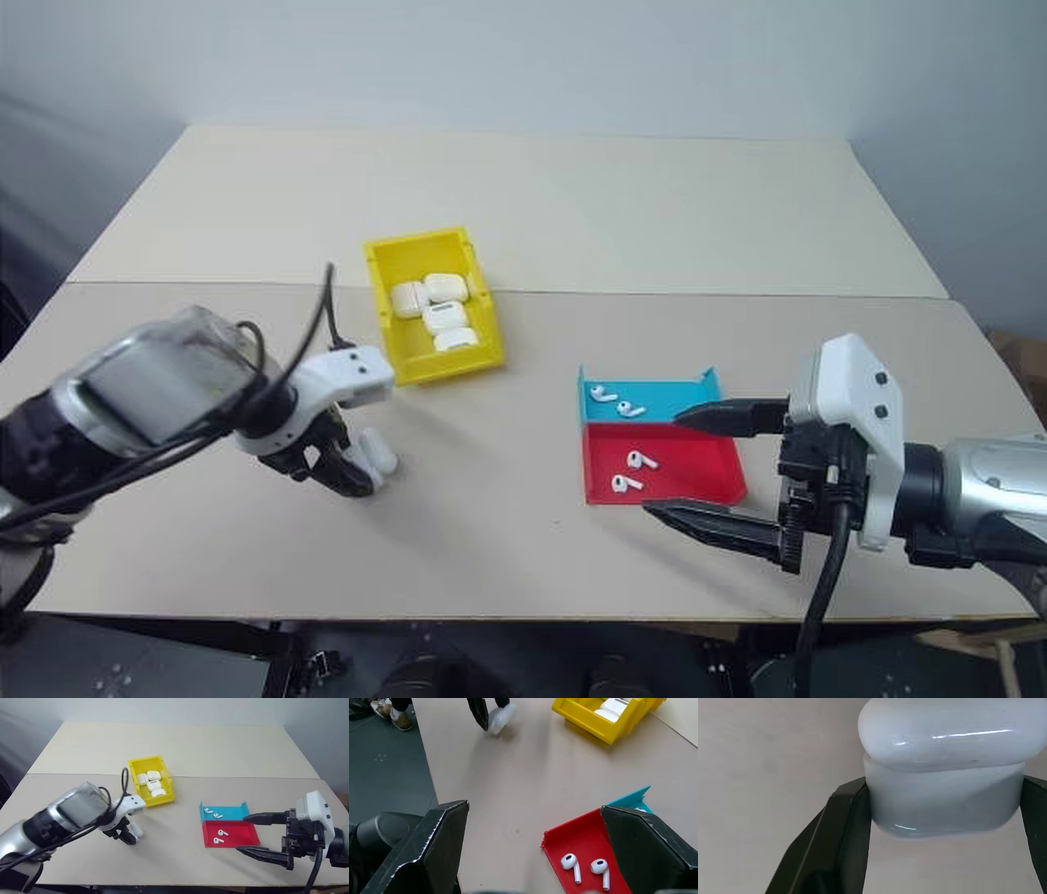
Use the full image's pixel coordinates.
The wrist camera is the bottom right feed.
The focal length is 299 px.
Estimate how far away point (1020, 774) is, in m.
0.089
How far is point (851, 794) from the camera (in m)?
0.084
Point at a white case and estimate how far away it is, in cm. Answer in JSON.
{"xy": [955, 766], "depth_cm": 8.1}
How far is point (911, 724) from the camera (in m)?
0.074
